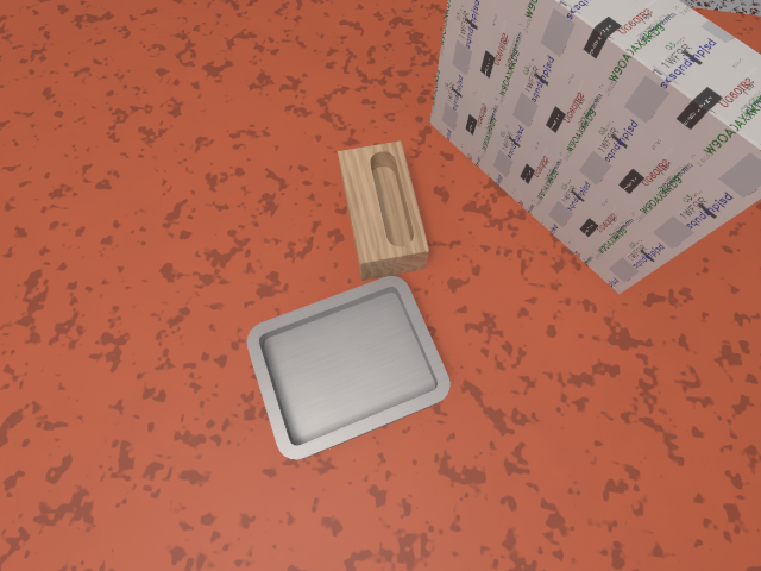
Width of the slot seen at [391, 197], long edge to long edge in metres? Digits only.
0.017
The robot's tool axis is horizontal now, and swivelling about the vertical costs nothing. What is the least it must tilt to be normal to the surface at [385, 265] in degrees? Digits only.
0
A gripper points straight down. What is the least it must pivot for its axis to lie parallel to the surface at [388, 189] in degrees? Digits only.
90
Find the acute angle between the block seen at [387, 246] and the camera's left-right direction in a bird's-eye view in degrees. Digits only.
79
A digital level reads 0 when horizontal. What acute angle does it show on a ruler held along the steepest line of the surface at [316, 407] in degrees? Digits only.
0
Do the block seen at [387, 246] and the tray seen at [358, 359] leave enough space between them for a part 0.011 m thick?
No
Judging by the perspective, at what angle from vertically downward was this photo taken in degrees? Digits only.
20
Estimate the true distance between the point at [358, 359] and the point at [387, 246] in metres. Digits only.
0.072
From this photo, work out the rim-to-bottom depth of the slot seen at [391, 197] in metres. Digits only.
0.017
